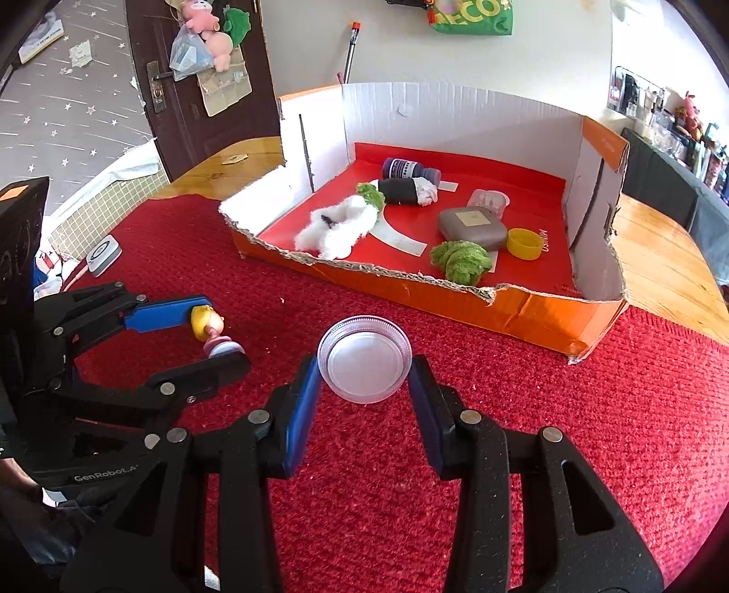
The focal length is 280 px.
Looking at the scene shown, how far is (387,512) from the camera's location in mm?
96

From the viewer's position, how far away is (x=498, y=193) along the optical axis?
0.259 metres

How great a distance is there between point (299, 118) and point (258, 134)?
1.454m

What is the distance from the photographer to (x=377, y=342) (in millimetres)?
128

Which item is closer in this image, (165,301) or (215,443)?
(215,443)

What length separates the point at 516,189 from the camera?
258 millimetres

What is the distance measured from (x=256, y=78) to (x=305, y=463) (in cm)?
172.6

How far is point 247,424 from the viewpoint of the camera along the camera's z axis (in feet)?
0.233

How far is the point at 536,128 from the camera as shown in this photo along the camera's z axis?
0.682ft

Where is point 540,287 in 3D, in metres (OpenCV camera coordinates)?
(0.120, -0.003, 0.164)

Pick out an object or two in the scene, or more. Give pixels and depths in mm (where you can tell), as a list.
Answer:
- box (455, 310): 151 mm
- grey case (471, 225): 192 mm
- yellow cap (523, 242): 193 mm
- clear round plastic lid (364, 365)
- white fluffy toy (339, 225): 188 mm

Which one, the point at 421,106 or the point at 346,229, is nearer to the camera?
the point at 346,229

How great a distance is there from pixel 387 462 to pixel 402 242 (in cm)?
15.4

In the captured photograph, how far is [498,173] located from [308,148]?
0.673 feet

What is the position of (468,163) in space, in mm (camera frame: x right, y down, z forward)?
(116, -140, 272)

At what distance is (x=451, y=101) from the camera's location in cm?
23.8

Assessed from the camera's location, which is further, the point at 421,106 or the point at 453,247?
the point at 421,106

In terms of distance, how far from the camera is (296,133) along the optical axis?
0.796 feet
